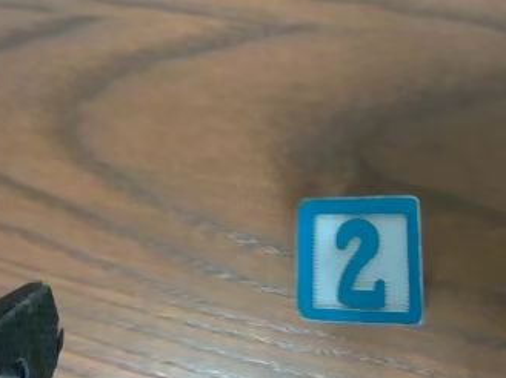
Prompt: Is the block at x=359, y=242 found on the right side of the jaws from the camera's view?
Response: yes

Prompt: Give me the depth of the block at x=359, y=242. Use millimeters.
Response: 120 mm

